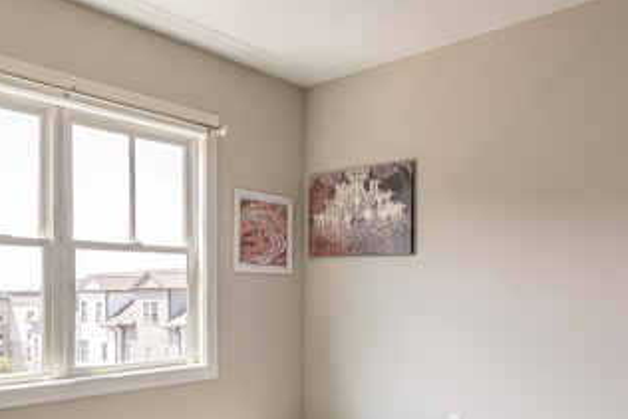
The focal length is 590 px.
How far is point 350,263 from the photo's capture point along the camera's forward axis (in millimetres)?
4247

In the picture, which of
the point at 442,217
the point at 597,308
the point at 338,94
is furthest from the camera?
the point at 338,94

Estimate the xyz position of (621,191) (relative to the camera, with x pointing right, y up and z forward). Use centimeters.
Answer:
(161, 8, 309)

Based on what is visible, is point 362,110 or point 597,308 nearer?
point 597,308

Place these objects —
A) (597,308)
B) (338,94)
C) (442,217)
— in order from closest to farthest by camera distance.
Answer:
(597,308) < (442,217) < (338,94)

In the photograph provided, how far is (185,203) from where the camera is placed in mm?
3918

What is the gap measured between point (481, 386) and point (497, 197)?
3.76 feet

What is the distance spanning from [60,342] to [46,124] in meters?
1.17

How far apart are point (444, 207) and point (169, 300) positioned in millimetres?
1854

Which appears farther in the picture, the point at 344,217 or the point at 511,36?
the point at 344,217

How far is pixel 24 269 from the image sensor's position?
3099mm

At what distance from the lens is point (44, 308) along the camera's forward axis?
10.3 feet

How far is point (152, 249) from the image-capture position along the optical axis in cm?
365

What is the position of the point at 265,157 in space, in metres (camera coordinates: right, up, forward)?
(-0.35, 0.35, 4.36)

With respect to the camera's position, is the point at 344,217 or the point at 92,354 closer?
the point at 92,354

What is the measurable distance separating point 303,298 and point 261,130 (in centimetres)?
129

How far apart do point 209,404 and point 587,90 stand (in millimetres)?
2931

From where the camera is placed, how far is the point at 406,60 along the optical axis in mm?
4114

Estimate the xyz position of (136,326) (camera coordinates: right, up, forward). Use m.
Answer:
(-1.08, -0.72, 3.56)

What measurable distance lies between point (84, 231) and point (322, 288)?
1.77m

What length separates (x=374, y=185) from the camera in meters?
4.14

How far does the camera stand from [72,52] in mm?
3356

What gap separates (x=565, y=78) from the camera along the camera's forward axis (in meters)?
3.37
